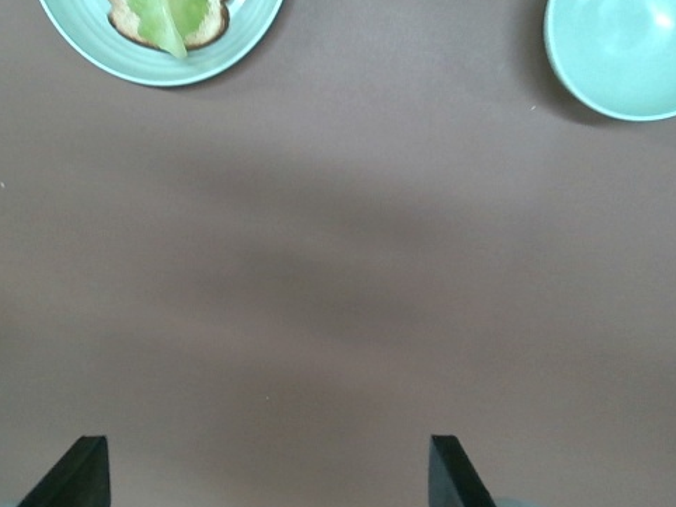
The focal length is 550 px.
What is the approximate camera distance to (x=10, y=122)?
439mm

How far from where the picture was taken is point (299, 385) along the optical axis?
0.494 m

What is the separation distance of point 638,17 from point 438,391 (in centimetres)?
33.0

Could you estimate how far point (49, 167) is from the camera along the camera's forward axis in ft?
1.471

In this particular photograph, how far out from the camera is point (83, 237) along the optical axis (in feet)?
1.523

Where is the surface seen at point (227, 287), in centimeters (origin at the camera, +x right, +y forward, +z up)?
(-9.6, 47.1, -3.0)

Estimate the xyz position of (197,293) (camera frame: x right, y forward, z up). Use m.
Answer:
(-0.125, 0.474, -0.035)

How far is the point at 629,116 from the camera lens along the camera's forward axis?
0.375 meters

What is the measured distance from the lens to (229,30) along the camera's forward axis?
16.08 inches

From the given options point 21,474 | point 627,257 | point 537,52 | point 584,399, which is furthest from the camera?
point 21,474

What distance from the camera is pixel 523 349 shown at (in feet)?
1.567

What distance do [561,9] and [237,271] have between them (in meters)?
0.317

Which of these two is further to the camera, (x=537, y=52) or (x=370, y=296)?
(x=370, y=296)

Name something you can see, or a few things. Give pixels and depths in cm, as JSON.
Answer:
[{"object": "green bowl", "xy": [651, 6], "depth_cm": 38.9}]

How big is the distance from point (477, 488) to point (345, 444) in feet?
1.336

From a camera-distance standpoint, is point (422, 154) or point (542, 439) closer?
point (422, 154)

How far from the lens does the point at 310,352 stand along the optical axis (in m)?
0.484

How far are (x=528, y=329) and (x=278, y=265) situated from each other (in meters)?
0.219
